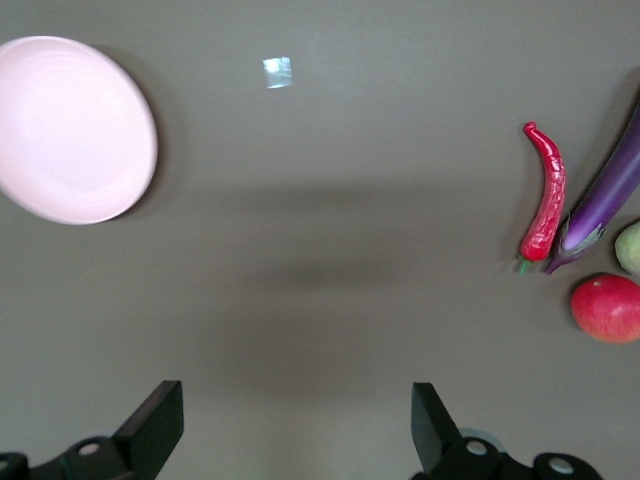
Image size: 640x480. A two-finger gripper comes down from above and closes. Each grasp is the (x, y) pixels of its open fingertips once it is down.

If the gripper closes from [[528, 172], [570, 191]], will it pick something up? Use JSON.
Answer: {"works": true}

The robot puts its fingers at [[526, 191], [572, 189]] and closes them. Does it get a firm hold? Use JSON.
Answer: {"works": true}

